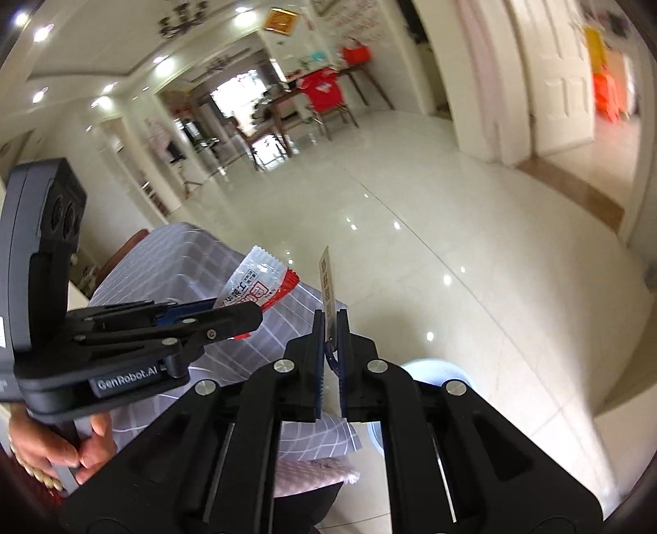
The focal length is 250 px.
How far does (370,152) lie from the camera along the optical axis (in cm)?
212.0

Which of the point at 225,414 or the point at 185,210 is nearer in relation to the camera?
the point at 225,414

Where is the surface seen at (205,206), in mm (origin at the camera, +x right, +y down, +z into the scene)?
(-1735, -682, 3170)

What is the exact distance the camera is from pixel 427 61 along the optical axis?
202.0 centimetres

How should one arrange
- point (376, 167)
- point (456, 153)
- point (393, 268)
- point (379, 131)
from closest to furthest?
point (393, 268)
point (456, 153)
point (376, 167)
point (379, 131)

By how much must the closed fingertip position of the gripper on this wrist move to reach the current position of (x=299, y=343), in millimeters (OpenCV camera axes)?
(-14, -1, -30)

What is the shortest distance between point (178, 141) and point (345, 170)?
3.730 metres

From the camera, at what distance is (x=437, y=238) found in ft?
3.722

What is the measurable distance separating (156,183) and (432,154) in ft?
14.164

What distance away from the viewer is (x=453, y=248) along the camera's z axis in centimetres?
105.3

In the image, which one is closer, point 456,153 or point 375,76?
point 456,153

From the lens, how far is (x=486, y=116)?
3.709 ft

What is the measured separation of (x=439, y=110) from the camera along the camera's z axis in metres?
2.352

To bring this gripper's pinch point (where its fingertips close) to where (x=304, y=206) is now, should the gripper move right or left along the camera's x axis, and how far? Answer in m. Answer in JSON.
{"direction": "left", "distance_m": 0.198}

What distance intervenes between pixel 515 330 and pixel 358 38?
3523mm

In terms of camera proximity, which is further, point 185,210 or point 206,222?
point 185,210

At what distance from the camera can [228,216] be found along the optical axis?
2449 millimetres

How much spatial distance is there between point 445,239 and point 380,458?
0.956 m

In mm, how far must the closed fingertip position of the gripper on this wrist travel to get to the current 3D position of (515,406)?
805

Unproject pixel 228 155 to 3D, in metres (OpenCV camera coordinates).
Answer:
(-2.022, -1.994, 4.496)

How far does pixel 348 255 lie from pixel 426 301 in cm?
50.2

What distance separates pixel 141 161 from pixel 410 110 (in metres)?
4.315

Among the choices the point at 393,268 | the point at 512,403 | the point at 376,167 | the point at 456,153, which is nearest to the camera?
the point at 512,403

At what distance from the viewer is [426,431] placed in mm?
50

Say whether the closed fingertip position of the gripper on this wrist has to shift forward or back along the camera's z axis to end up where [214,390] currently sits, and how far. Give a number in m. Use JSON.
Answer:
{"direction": "back", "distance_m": 0.063}

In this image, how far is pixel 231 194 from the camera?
2.942 meters

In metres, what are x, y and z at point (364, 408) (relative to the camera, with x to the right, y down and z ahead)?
(0.010, 0.046, 0.067)
